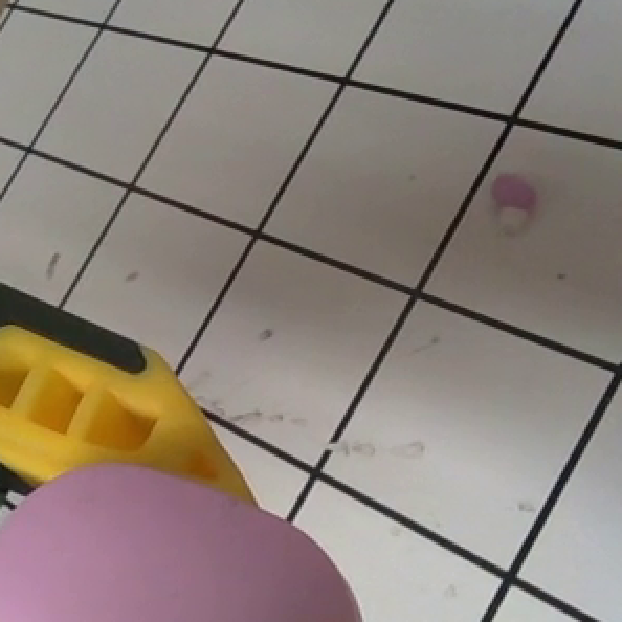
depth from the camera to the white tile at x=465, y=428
The depth is 37.2cm.
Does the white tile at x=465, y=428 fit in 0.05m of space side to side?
No
